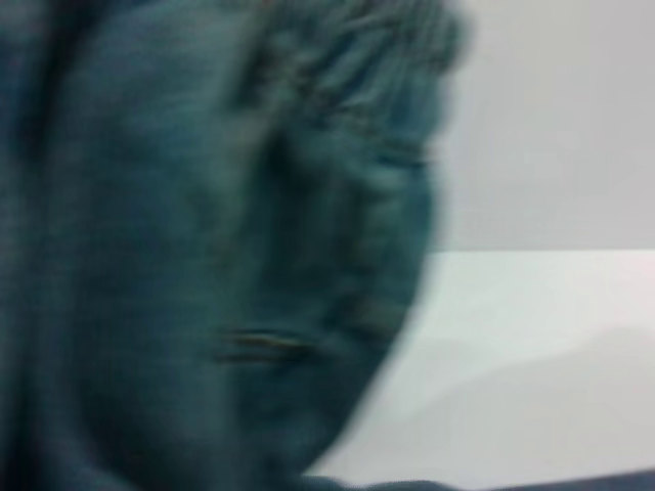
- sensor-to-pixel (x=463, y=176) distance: 37 cm
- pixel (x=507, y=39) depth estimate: 31 cm
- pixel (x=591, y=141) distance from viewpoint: 33 cm
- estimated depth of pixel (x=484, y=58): 32 cm
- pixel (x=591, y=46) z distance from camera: 30 cm
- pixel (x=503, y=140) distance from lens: 34 cm
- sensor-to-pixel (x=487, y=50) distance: 32 cm
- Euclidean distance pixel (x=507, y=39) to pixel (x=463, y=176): 9 cm
